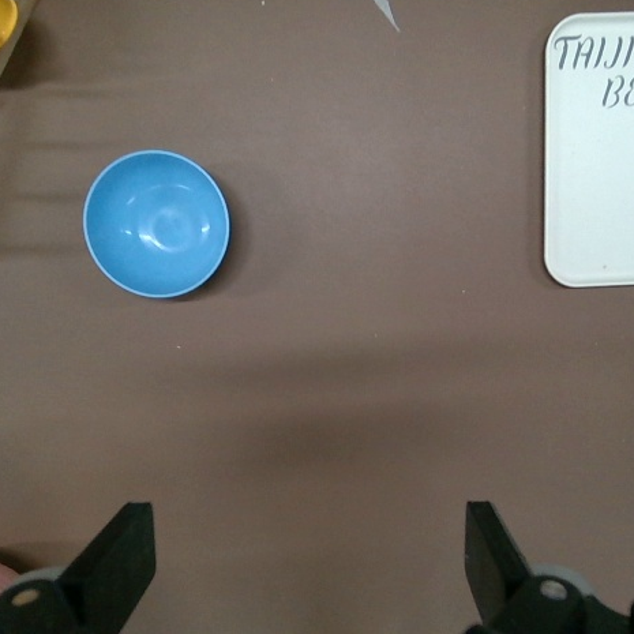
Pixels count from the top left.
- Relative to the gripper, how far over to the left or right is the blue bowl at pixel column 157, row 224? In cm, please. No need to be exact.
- 18cm left
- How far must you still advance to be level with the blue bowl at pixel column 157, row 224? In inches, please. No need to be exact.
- 15in
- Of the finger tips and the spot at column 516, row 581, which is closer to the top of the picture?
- the finger tips
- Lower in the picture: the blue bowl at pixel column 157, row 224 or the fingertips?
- the fingertips
